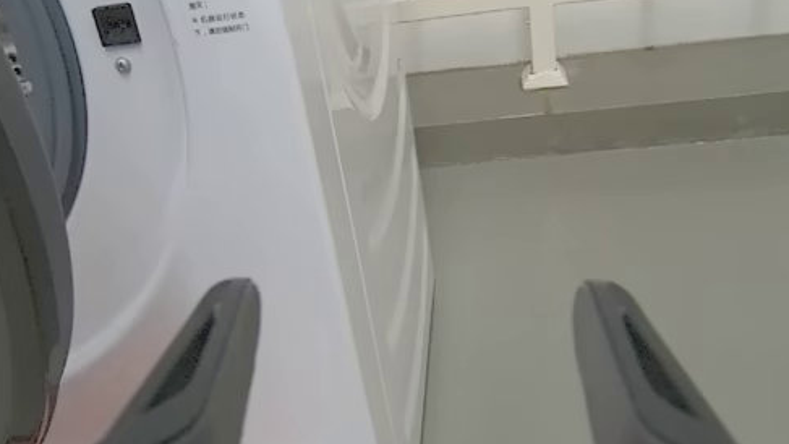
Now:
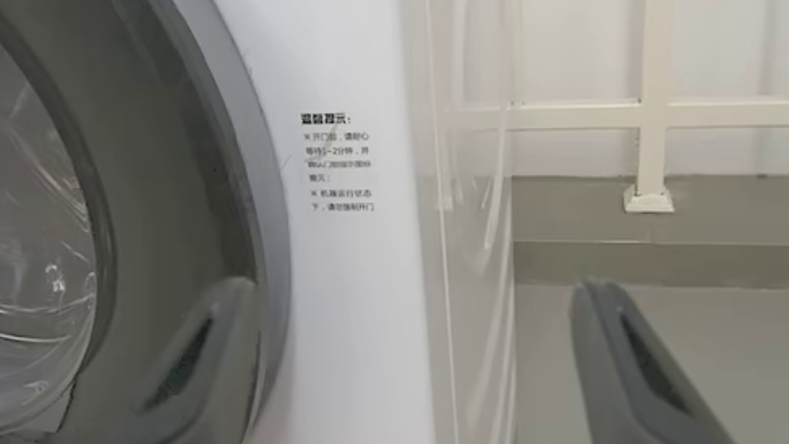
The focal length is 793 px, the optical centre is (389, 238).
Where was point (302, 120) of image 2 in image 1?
out of view
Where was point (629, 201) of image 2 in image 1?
[526, 80]
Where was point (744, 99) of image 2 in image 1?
out of view
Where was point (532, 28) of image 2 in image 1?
out of view
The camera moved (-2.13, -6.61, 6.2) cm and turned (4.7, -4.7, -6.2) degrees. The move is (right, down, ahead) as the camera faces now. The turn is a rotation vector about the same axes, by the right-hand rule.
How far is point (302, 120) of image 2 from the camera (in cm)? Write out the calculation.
Same point in image 1: out of view, so can't triangulate
Depth ≈ 35.9 cm
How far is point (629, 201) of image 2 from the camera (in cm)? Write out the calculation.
Same point in image 1: (526, 80)
Lens distortion: small
Without the rotation = (526, 80) rotated by (-4.7, 4.7, 6.2) degrees = (605, 164)
Parallax in y = 164 - 201 = -37 px
Pixels from centre = 164 - 238 = -74 px
Depth = (focal length · move down - pixels from centre · move ahead) / parallax = (793 · (-6.61) - (-74) · 6.2) / (-37) = (-5241.73 - (-458.8)) / (-37) = -4782.93 / (-37) = 129.3 cm
